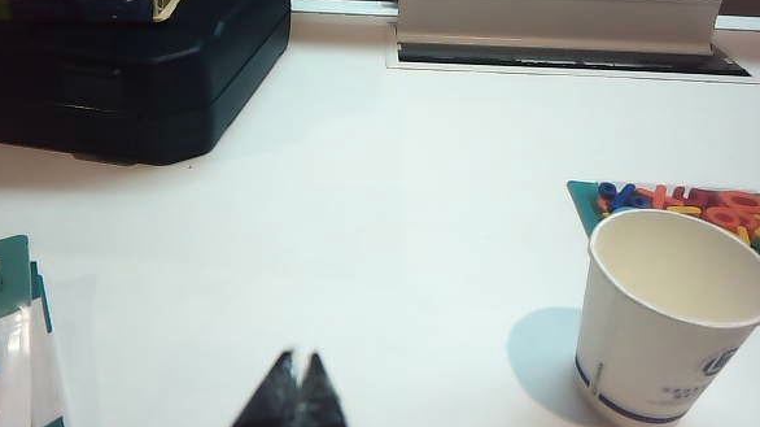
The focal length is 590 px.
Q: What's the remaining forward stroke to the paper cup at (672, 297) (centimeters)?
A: 15.8 centimeters
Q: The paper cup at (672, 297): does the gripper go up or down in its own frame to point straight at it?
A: down
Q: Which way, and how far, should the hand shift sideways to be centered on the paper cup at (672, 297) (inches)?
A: right: 6.5 inches
